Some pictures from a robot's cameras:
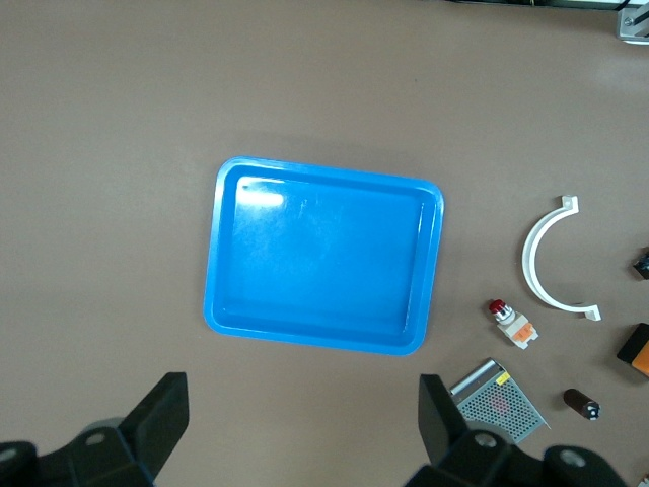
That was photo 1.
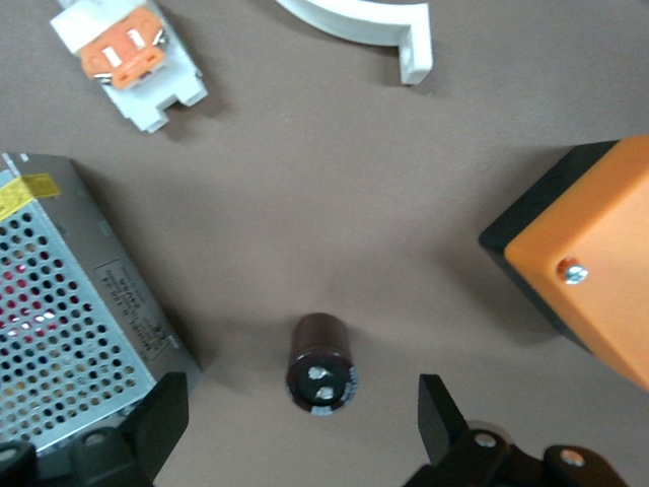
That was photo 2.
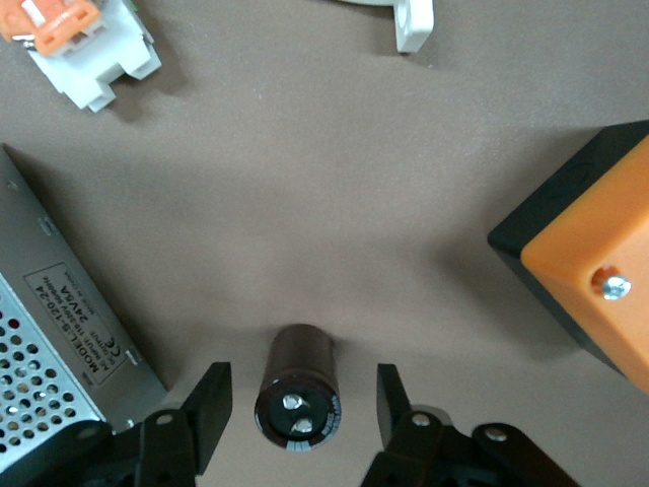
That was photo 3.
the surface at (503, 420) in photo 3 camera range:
0.188 m
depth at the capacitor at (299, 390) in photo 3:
0.134 m
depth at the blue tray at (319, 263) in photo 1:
0.609 m
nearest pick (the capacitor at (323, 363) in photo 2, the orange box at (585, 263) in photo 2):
the orange box
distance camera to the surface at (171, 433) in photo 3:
0.107 m
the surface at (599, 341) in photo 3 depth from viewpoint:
0.135 m
